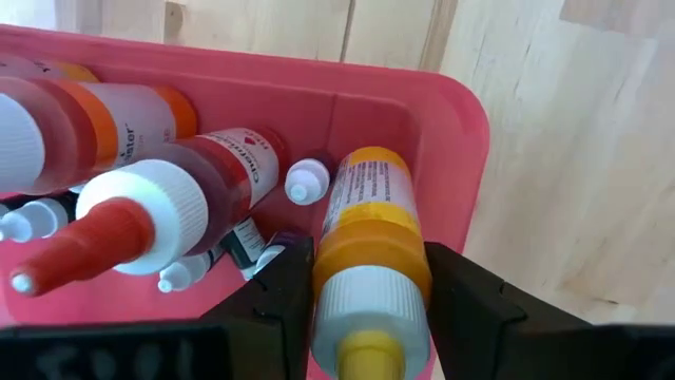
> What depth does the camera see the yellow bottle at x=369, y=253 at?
roughly 8.7 cm
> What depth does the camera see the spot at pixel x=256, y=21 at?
roughly 15.7 cm
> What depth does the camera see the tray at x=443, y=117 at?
roughly 16.0 cm
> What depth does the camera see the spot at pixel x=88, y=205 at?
roughly 8.1 cm
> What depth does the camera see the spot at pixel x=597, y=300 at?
roughly 17.7 cm
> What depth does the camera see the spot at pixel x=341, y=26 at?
roughly 15.4 cm
